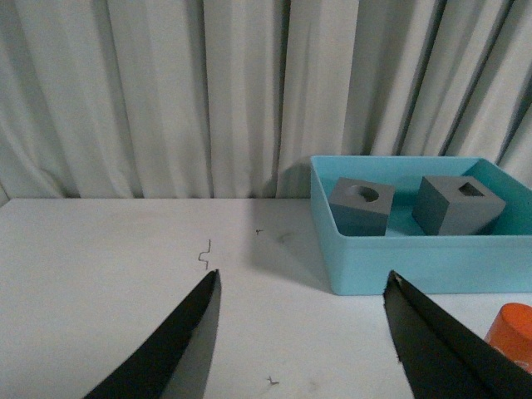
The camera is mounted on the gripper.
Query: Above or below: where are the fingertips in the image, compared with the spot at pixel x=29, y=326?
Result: above
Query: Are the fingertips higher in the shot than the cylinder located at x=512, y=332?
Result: yes
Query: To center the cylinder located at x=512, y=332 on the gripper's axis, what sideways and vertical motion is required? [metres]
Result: 0.213 m right and 0.178 m down
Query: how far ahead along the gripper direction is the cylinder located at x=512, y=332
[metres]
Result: 0.120 m
